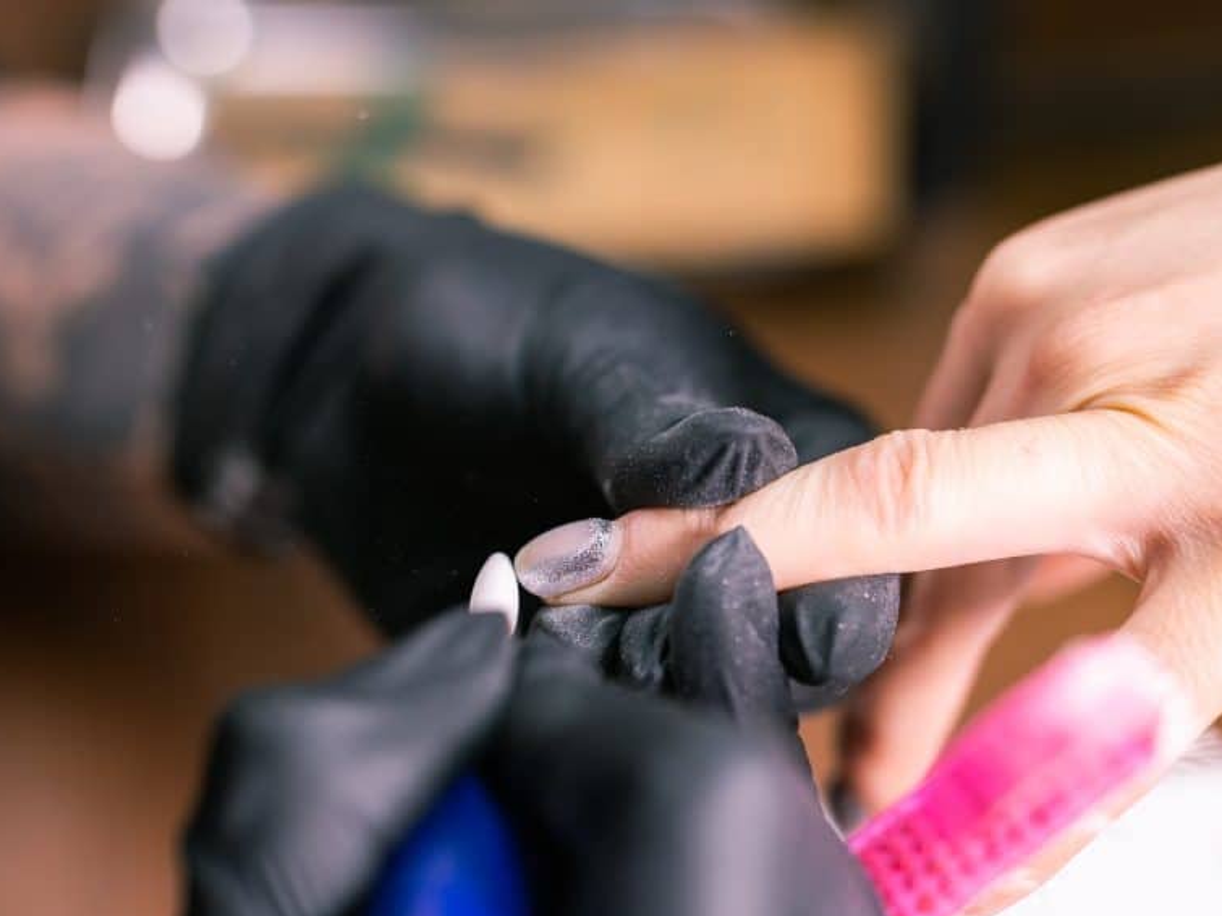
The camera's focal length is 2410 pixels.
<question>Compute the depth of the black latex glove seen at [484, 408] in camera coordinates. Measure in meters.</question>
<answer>approximately 0.431 meters</answer>
